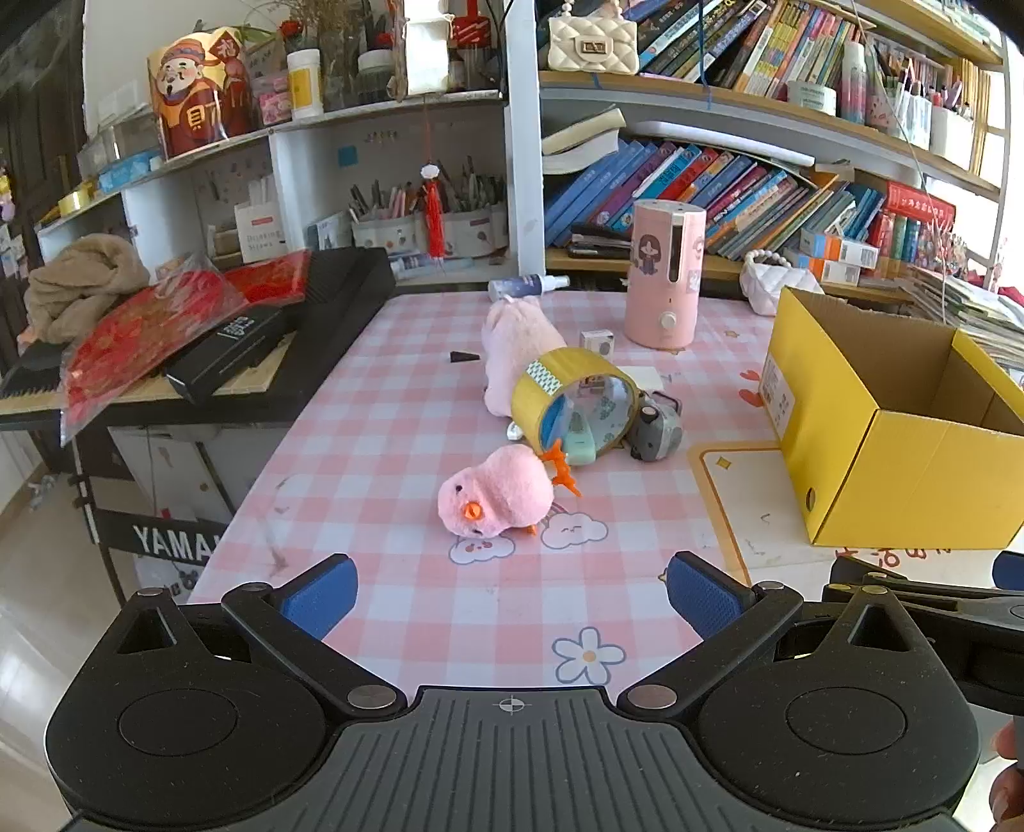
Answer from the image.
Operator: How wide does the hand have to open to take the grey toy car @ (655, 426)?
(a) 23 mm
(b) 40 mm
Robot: b
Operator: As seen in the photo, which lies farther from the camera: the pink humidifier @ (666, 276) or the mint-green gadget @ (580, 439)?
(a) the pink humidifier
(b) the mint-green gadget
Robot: a
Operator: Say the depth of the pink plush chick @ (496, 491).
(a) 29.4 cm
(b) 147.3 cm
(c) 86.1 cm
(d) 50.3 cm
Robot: a
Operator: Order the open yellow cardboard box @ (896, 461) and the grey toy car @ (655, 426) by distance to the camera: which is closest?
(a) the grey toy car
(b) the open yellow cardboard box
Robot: b
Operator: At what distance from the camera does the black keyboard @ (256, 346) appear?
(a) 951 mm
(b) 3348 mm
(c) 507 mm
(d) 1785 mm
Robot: c
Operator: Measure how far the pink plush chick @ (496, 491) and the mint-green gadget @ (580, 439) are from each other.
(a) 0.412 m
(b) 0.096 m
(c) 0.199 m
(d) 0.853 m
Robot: b
